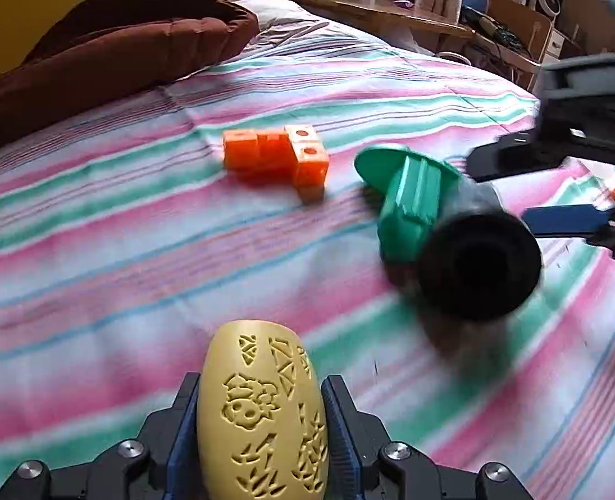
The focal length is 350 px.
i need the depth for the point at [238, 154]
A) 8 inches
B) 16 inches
A) 8 inches
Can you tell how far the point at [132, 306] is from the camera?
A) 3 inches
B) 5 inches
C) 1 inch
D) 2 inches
B) 5 inches
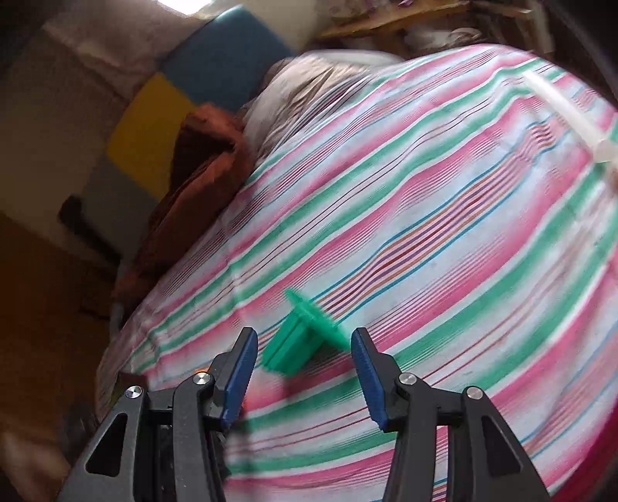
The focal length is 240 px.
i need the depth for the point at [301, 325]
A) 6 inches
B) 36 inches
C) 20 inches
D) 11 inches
A) 6 inches
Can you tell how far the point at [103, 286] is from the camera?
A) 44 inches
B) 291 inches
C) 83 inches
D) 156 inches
A) 44 inches
